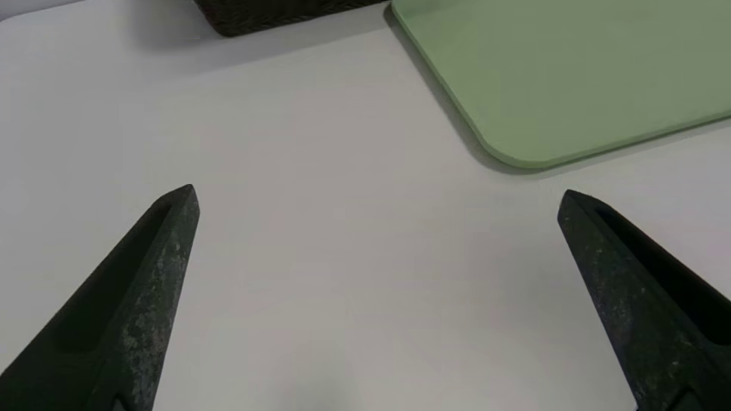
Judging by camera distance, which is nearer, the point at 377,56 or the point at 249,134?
the point at 249,134

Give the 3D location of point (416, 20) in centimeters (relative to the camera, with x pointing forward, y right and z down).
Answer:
(46.6, 4.8, -17.4)

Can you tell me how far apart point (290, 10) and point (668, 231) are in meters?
0.37

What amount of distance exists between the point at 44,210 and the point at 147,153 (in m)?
0.09

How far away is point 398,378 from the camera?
253 mm

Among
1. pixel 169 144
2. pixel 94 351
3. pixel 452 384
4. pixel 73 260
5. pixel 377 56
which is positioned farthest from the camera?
pixel 377 56

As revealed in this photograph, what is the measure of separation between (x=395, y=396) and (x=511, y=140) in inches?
7.91

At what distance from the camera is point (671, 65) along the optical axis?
393 mm

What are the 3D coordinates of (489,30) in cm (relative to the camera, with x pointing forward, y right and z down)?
(44.5, 11.1, -15.7)

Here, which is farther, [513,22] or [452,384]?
[513,22]

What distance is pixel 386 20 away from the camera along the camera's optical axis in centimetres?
47.6

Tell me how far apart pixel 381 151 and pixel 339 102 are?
0.07 meters

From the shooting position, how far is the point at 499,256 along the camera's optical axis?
0.972ft

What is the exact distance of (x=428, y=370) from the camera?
25.5 cm

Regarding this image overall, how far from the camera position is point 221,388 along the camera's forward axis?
0.26 meters

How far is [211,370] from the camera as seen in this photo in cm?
26.2

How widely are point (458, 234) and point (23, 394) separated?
0.875 ft

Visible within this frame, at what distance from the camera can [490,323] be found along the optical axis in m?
0.27

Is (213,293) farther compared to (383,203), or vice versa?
(383,203)

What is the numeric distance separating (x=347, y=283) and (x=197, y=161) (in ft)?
0.53

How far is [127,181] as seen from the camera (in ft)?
1.19

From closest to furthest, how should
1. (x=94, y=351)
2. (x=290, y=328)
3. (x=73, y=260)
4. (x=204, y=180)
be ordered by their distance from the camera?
(x=94, y=351) → (x=290, y=328) → (x=73, y=260) → (x=204, y=180)

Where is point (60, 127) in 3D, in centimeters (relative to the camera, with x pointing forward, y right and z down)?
(41.2, -26.6, -6.9)
